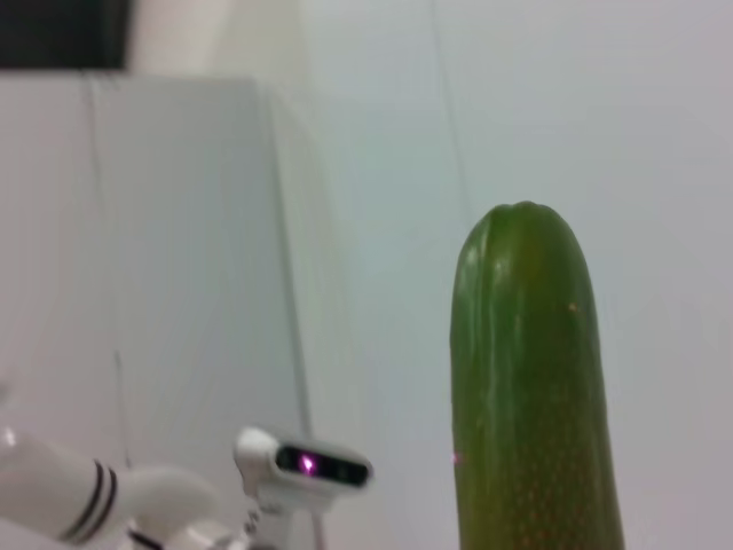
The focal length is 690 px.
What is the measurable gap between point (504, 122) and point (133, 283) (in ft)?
3.140

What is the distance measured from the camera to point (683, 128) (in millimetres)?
521

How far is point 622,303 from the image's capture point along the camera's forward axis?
0.595m

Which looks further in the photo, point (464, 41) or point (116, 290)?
point (116, 290)

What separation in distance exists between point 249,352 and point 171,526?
964 millimetres

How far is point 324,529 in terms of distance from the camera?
4.621 feet

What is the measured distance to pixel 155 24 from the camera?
2.446 metres

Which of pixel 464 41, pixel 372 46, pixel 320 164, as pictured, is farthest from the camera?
pixel 320 164

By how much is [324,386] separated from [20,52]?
9.115 feet

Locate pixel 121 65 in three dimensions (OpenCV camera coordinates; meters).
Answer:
(-1.157, -0.972, 3.205)

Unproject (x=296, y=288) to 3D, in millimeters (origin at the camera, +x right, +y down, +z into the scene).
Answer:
(-161, 21, 1422)

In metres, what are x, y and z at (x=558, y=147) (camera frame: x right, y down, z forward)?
(0.170, -0.121, 0.643)

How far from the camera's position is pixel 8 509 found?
1.490 feet

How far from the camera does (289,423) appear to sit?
1485 mm

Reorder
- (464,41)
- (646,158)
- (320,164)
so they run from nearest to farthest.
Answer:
(646,158), (464,41), (320,164)

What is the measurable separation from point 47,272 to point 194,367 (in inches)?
13.33

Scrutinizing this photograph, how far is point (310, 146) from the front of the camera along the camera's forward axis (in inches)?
48.79

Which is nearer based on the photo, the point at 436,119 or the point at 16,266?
the point at 436,119

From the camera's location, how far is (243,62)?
1552mm

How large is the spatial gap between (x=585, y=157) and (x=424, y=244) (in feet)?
1.033

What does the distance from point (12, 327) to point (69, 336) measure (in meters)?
0.104

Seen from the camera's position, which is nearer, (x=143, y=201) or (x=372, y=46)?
(x=372, y=46)

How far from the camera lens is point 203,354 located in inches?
56.96
